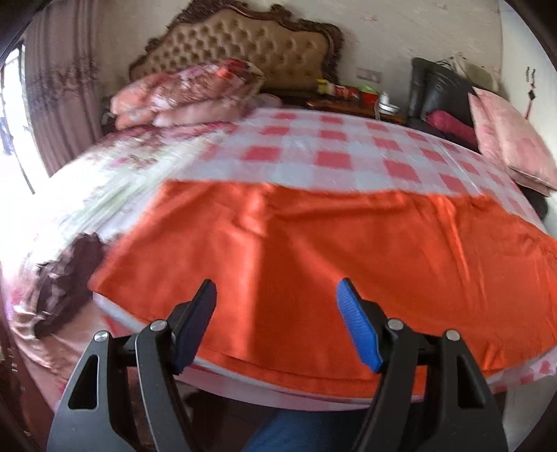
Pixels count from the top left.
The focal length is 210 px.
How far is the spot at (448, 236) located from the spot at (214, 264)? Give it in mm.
255 millimetres
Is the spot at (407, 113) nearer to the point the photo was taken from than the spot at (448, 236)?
no
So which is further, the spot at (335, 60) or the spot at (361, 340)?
the spot at (335, 60)
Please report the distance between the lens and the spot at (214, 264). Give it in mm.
188 millimetres
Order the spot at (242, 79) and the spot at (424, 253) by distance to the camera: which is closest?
the spot at (424, 253)
